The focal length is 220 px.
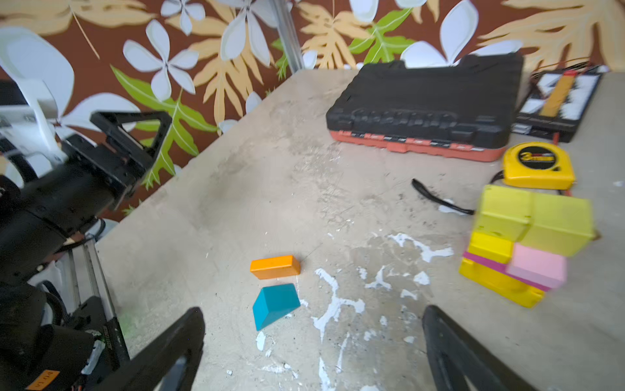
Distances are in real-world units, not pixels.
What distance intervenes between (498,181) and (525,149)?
0.044 m

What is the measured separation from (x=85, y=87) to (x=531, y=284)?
0.717m

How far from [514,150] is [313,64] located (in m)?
0.644

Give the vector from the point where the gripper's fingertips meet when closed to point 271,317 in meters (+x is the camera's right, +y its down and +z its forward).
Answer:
(-0.045, 0.080, 0.153)

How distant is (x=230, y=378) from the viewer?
0.237 meters

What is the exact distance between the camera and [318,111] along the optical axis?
1.730 feet

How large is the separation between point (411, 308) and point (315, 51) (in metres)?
0.726

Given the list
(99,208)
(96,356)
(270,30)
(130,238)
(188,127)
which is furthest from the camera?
(270,30)

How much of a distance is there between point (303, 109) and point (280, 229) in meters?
0.328

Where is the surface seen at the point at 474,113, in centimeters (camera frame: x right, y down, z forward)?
(20.9, -9.7, 28.2)

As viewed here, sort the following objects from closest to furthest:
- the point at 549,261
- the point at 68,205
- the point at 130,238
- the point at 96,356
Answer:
the point at 549,261 < the point at 68,205 < the point at 96,356 < the point at 130,238

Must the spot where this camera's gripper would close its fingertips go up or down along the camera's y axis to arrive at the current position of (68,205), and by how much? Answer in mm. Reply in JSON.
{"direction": "up", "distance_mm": 40}

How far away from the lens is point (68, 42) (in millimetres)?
393

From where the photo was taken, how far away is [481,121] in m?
0.272

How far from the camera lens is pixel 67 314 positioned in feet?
1.151

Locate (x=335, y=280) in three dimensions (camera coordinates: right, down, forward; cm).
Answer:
(2.9, 9.8, 26.6)

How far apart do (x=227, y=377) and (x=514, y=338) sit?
28.1 cm

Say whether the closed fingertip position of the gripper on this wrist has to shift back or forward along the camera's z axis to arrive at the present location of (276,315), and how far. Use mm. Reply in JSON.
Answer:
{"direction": "forward", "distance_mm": 155}

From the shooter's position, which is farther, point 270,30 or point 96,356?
point 270,30

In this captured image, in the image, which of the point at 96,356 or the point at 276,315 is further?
the point at 96,356

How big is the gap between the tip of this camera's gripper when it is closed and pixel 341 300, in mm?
172

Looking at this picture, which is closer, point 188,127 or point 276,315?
point 276,315

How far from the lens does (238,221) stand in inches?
14.95

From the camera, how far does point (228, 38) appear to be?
593 mm

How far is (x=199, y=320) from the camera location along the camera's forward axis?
0.302 feet

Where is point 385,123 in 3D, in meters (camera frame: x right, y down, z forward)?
(0.112, -0.101, 0.336)

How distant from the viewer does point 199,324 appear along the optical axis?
92mm
